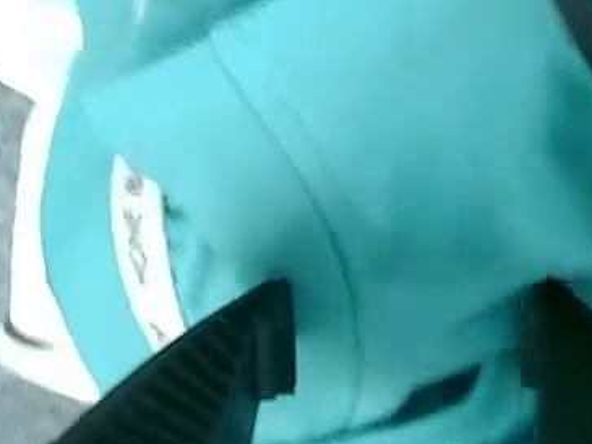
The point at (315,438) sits 13.5 cm from the camera.
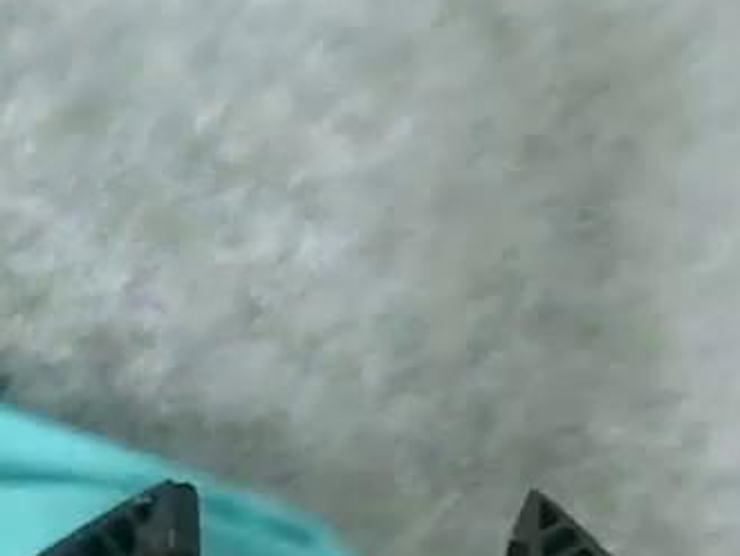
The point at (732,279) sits 19.1 cm from the camera.
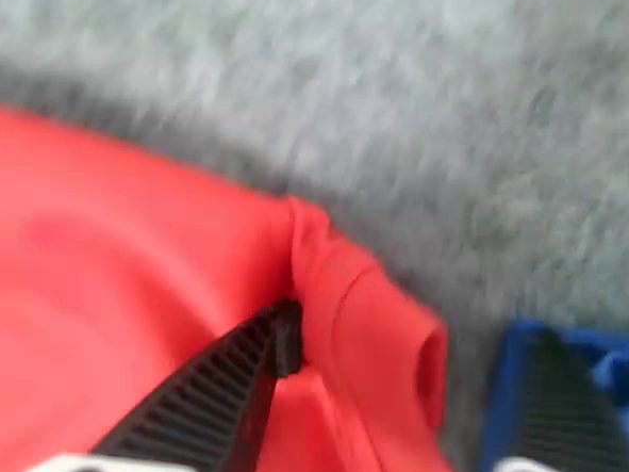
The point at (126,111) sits 10.9 cm from the camera.
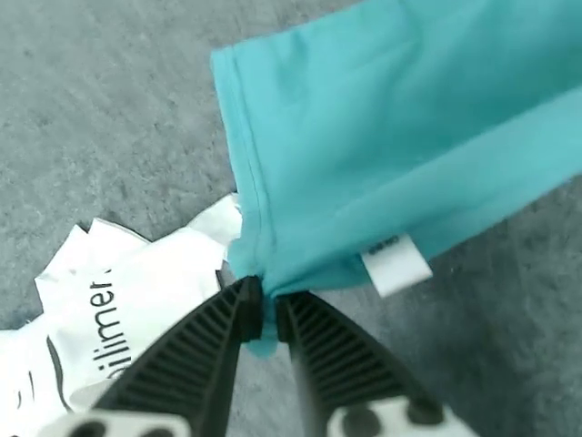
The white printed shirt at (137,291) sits 27.6 cm from the camera.
